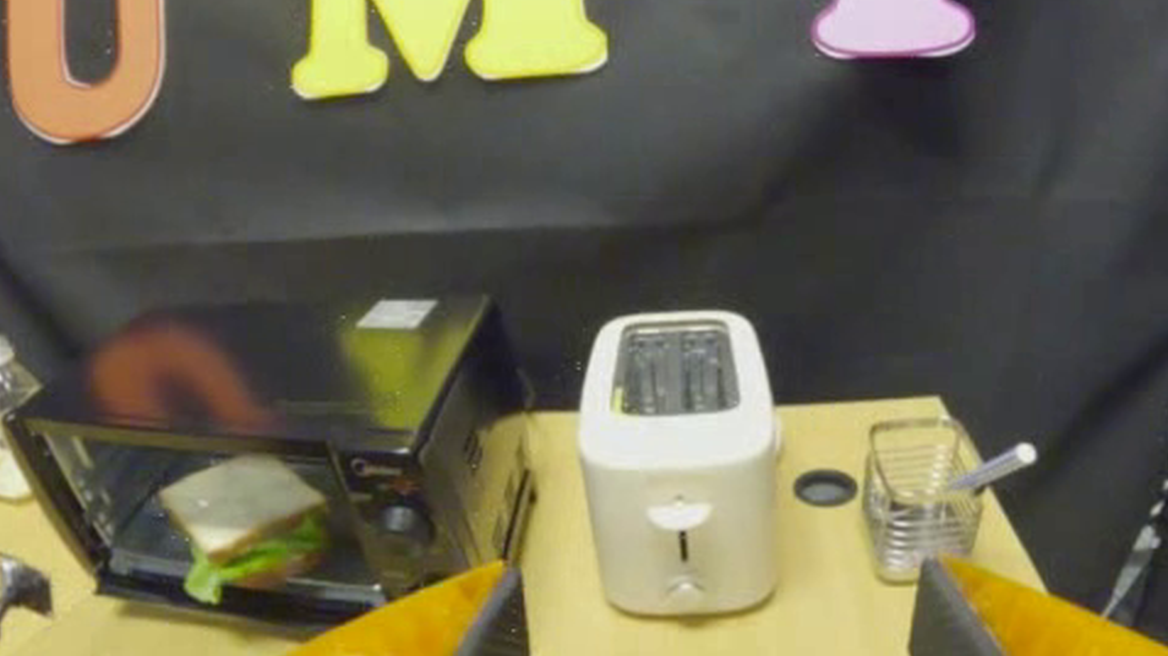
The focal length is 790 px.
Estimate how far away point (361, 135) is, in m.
0.784
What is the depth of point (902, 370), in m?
0.846
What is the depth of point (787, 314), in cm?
82.8
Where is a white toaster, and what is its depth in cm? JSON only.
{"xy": [672, 385], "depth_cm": 50.3}
